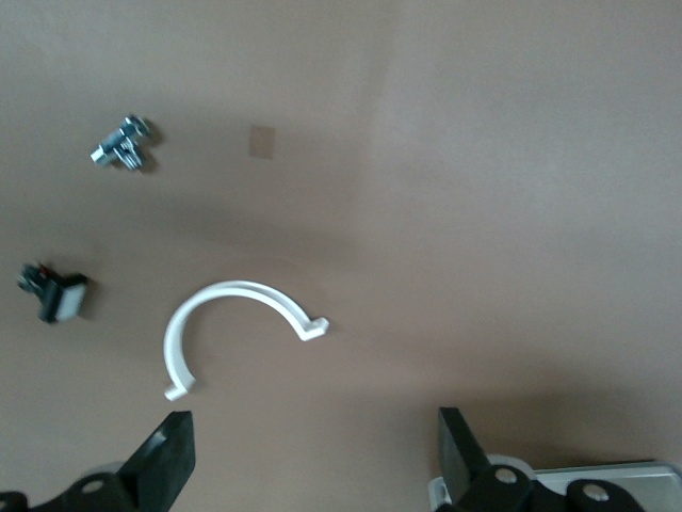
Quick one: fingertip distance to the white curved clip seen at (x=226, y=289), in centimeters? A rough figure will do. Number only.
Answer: 29
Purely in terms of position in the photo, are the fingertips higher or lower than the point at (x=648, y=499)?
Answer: higher
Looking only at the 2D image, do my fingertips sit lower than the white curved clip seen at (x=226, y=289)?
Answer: yes
